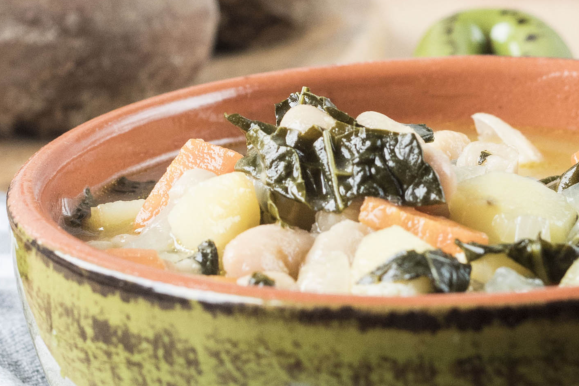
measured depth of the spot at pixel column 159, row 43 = 47 centimetres
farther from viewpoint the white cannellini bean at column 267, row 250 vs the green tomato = The green tomato
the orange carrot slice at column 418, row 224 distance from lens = 24 centimetres
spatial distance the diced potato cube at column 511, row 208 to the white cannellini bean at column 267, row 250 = 4 centimetres
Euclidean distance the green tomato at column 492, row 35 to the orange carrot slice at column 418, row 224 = 24 centimetres
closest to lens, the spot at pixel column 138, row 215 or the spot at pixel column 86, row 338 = The spot at pixel column 86, row 338
